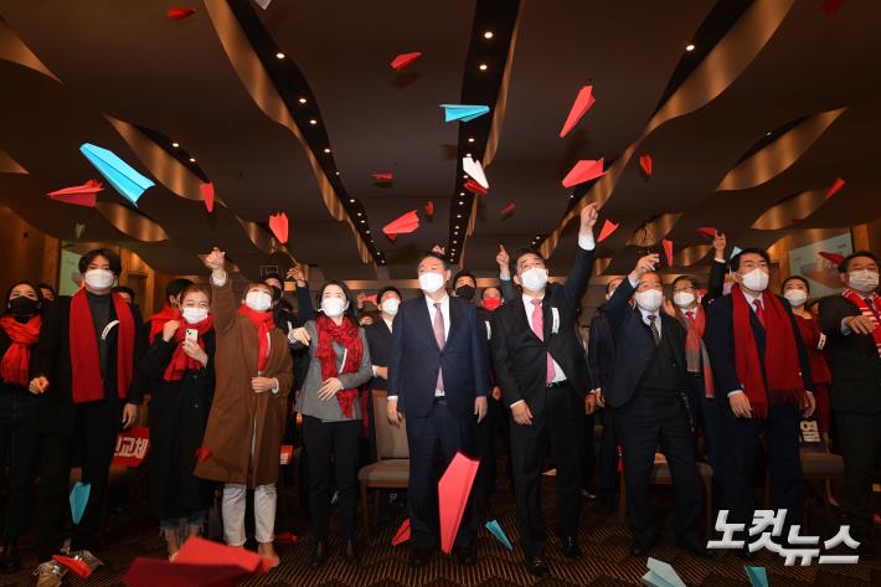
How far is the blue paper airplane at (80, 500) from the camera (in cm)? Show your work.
Edges: (84, 482), (73, 524)
Physical span ≈ 23.8 cm
Span in the image = sqrt((84 - 73)^2 + (524 - 482)^2) = 43 px
Focal length ≈ 550 px
Distance = focal length * physical span / span in the image = 550 * 23.8 / 43 = 304.4 cm
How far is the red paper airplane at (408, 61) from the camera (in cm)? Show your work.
Edges: (392, 68), (420, 51)
Physical span ≈ 31.2 cm
Span in the image = sqrt((420 - 392)^2 + (68 - 51)^2) = 33 px
Distance = focal length * physical span / span in the image = 550 * 31.2 / 33 = 520.0 cm
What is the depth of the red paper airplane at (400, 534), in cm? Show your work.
Edges: (408, 518), (393, 546)
Physical span ≈ 19.6 cm
Span in the image = sqrt((408 - 393)^2 + (546 - 518)^2) = 32 px
Distance = focal length * physical span / span in the image = 550 * 19.6 / 32 = 336.9 cm
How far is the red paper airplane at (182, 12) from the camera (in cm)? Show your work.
Edges: (166, 13), (194, 13)
Physical span ≈ 22.4 cm
Span in the image = 194 - 166 = 28 px
Distance = focal length * physical span / span in the image = 550 * 22.4 / 28 = 440.0 cm
